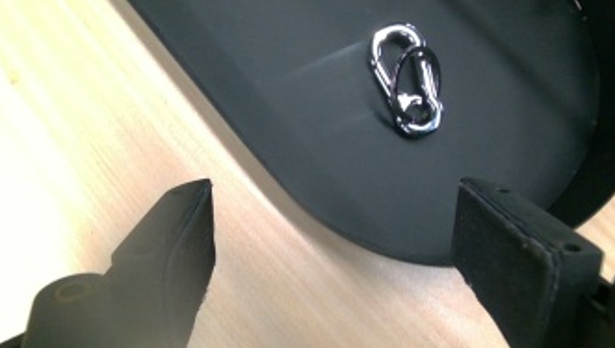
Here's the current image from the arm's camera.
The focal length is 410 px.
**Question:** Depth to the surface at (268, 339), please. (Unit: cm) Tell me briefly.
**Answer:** 16.2 centimetres from the camera.

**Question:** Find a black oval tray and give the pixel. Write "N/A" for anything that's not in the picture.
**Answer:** (277, 71)

